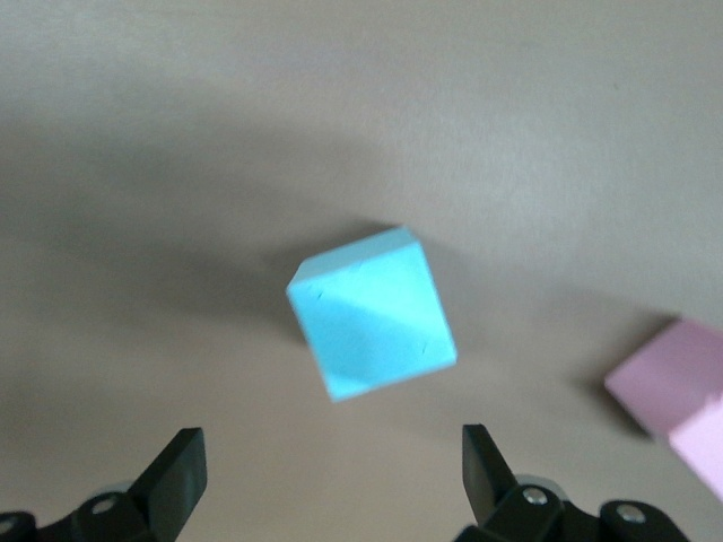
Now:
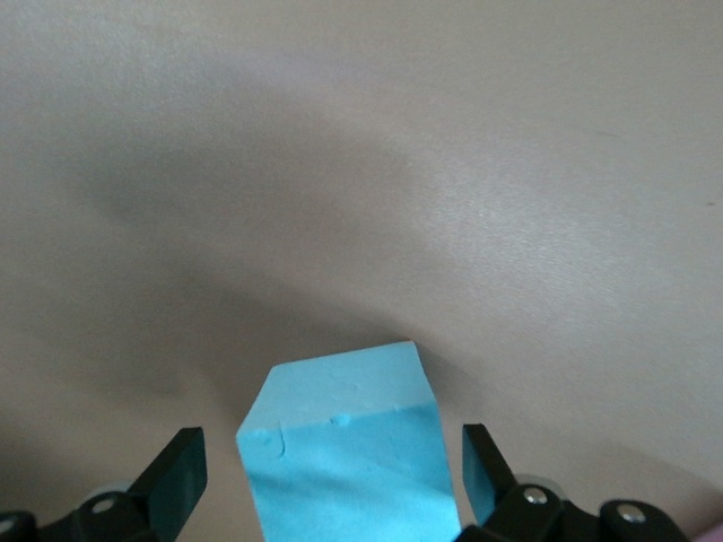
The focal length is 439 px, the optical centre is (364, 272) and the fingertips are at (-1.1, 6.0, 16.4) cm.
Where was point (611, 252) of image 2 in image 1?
[545, 135]
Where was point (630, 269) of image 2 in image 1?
[561, 146]
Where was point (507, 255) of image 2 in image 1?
[466, 149]
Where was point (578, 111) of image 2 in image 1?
[505, 28]
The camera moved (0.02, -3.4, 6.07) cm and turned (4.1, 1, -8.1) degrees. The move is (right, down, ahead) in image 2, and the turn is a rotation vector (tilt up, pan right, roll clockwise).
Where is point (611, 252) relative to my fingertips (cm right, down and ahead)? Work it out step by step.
Match in image 1: (545, 135)
Lens distortion: small
With the camera's turn undone = (545, 135) rotated by (-4.1, -1, 8.1) degrees = (548, 195)
Disparity in x = 548 - 611 = -63 px
Pixels from centre = 548 - 364 = 184 px
Depth = (focal length * move right - pixels from centre * move ahead) / disparity = (439 * 0.02 - 184 * 6.07) / (-63) = (8.78 - 1116.88) / (-63) = -1108.1 / (-63) = 17.6 cm
Right of the camera = (x - centre x) * depth / focal length = (611 - 364) * 17.6 / 439 = 9.9 cm
Down from the camera = (y - centre y) * depth / focal length = (252 - 272) * 17.6 / 439 = -0.8 cm
Offset = (right, down, depth) - fingertips = (9.9, -0.8, 17.6) - (-1.1, 6.0, 16.4) = (11.0, -6.8, 1.2) cm
Between the fingers? no
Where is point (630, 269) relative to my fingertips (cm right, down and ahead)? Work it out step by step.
Match in image 1: (561, 146)
Lens distortion: small
With the camera's turn undone = (561, 146) rotated by (-4.1, -1, 8.1) degrees = (562, 208)
Disparity in x = 562 - 630 = -68 px
Pixels from centre = 562 - 364 = 198 px
Depth = (focal length * move right - pixels from centre * move ahead) / disparity = (439 * 0.02 - 198 * 6.07) / (-68) = (8.78 - 1201.86) / (-68) = -1193.08 / (-68) = 17.5 cm
Right of the camera: about 10.8 cm
Down from the camera: about -0.1 cm
Offset = (right, down, depth) - fingertips = (10.8, -0.1, 17.5) - (-1.1, 6.0, 16.4) = (11.9, -6.1, 1.1) cm
Between the fingers? no
